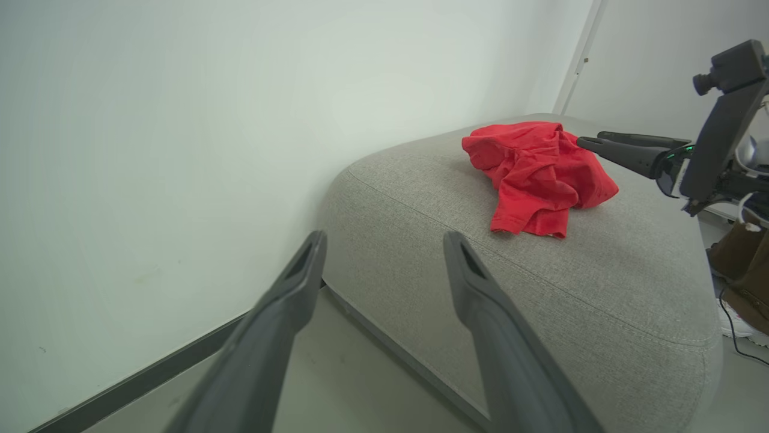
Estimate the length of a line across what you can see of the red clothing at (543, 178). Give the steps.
Real span ≈ 14.7 cm
Endpoints: (524, 122), (564, 237)
Span in the image = √((564 - 524)² + (237 - 122)²) = 122 px
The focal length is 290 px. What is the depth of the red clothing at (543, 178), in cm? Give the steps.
Depth = focal length × real span / span in the image = 290 × 14.7 / 122 = 34.9 cm
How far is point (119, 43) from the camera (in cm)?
25.7
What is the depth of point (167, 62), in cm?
29.3
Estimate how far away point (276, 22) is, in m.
0.352
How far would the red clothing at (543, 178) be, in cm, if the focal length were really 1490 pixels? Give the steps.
Depth = focal length × real span / span in the image = 1490 × 14.7 / 122 = 179.5 cm
